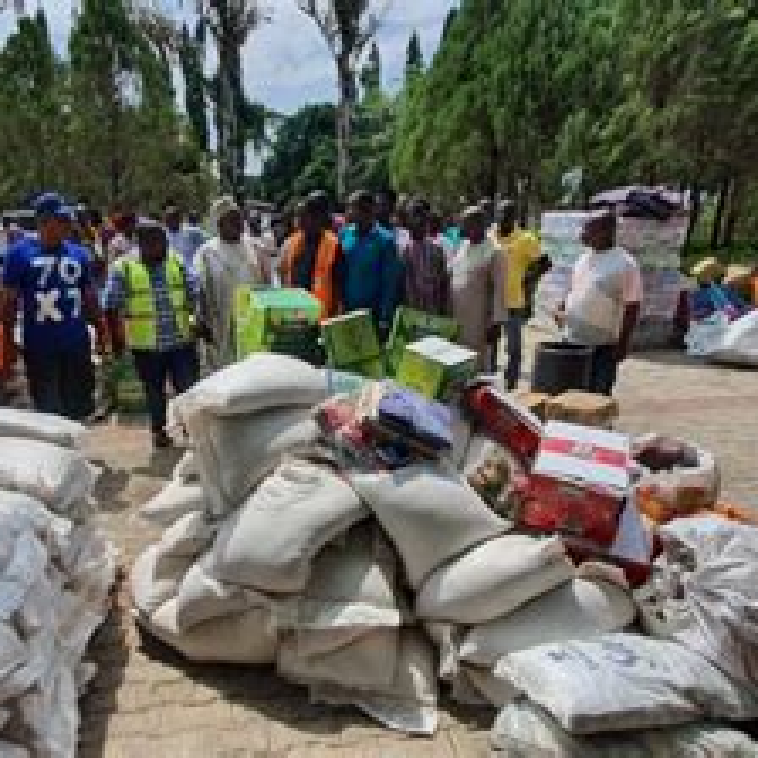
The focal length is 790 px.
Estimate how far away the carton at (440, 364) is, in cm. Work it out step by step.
Edges: (401, 350), (471, 379)
Physical size ~ 30.3 cm
Size in the image = sqrt((471 - 401)**2 + (379 - 350)**2) = 76 px
Distance from the camera = focal length * physical size / size in the image = 790 * 30.3 / 76 = 315.0 cm
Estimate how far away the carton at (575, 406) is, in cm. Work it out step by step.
Edges: (544, 402), (619, 414)
Physical size ~ 37.6 cm
Size in the image = sqrt((619 - 544)**2 + (414 - 402)**2) = 76 px
Distance from the camera = focal length * physical size / size in the image = 790 * 37.6 / 76 = 390.8 cm
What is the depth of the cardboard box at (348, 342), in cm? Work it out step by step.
Edges: (322, 345), (377, 334)
Physical size ~ 25.9 cm
Size in the image = sqrt((377 - 322)**2 + (345 - 334)**2) = 56 px
Distance from the camera = focal length * physical size / size in the image = 790 * 25.9 / 56 = 365.4 cm
